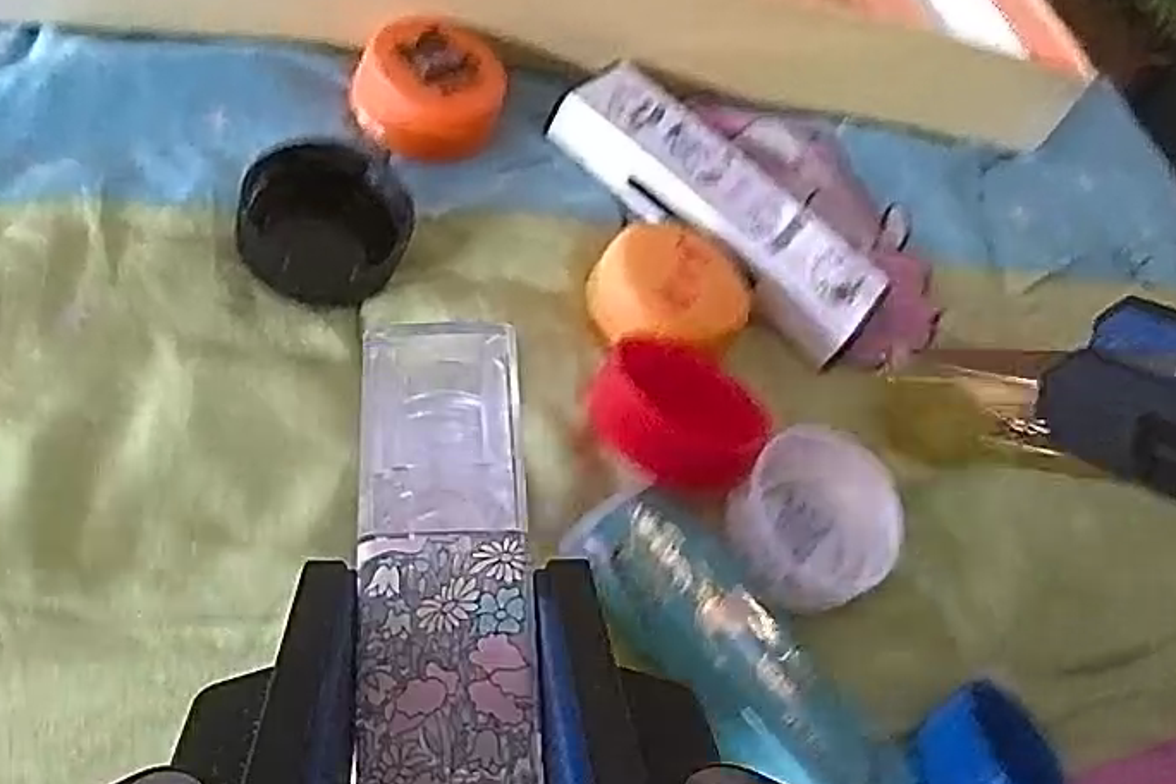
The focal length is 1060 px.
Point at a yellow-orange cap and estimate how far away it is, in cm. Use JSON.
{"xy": [430, 88], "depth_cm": 20.4}
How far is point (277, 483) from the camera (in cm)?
15.9
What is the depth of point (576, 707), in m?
0.09
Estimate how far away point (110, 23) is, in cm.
20.3
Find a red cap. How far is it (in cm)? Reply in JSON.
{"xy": [667, 408], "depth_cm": 17.4}
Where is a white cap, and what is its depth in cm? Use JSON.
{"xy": [820, 508], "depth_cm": 17.5}
